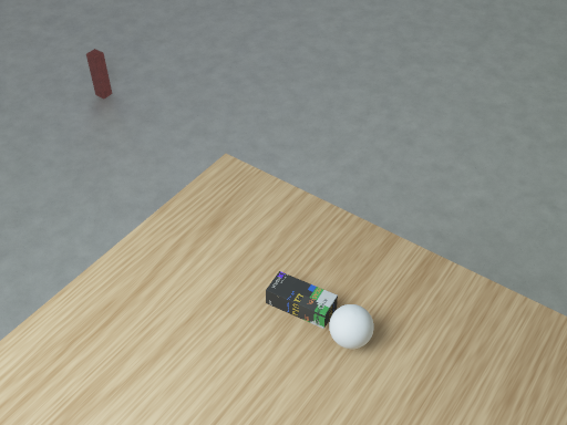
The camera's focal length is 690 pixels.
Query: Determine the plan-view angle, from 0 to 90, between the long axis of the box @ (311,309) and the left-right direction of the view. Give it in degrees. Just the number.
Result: 29
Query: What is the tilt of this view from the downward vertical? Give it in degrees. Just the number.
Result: 45
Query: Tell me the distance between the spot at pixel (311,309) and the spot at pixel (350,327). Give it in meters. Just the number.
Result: 0.08
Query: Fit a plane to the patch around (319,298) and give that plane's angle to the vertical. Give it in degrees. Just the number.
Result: 90
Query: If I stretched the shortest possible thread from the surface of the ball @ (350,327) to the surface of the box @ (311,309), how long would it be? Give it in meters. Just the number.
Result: 0.01
